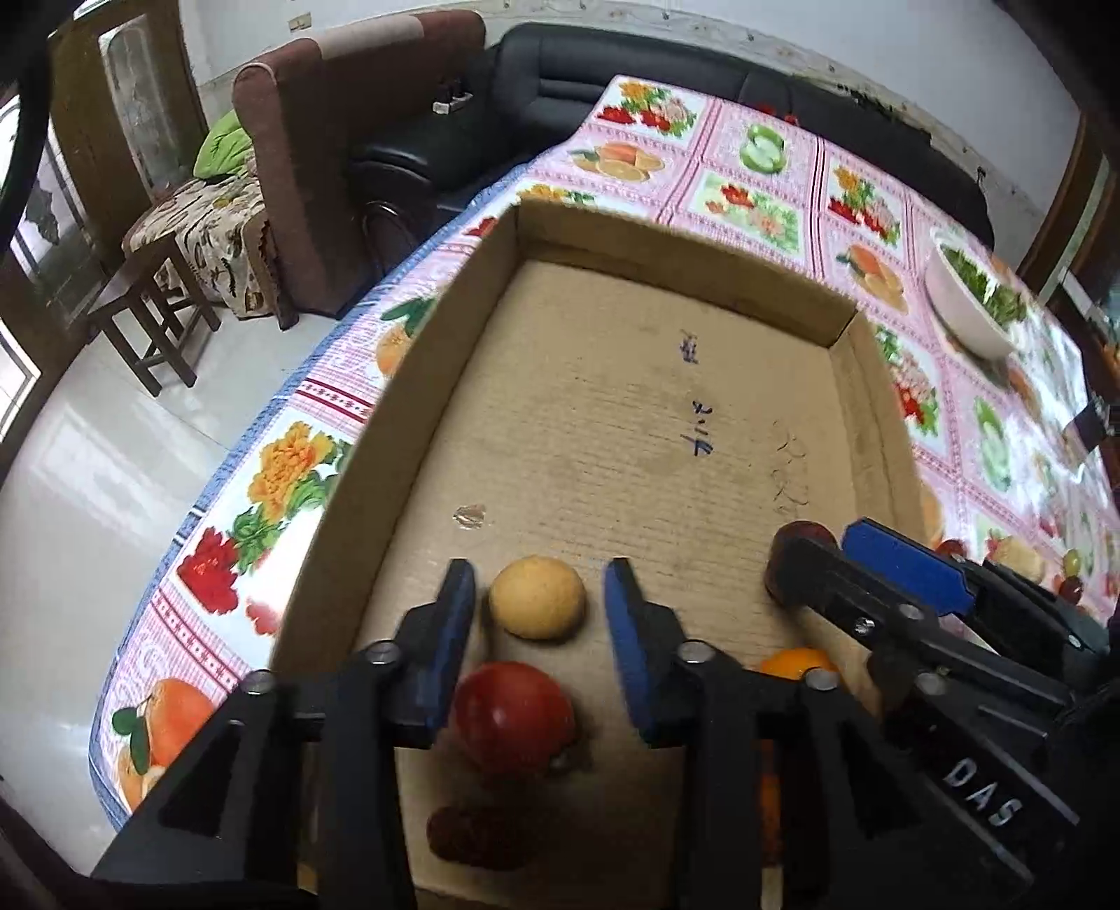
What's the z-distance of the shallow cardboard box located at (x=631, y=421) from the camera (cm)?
17.2 centimeters
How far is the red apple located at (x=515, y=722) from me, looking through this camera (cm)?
9.2 centimeters
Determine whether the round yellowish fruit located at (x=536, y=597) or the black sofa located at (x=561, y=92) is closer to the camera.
the round yellowish fruit
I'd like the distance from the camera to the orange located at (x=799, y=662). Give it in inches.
4.0 inches
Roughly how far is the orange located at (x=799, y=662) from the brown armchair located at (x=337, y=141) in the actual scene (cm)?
134.4 centimeters
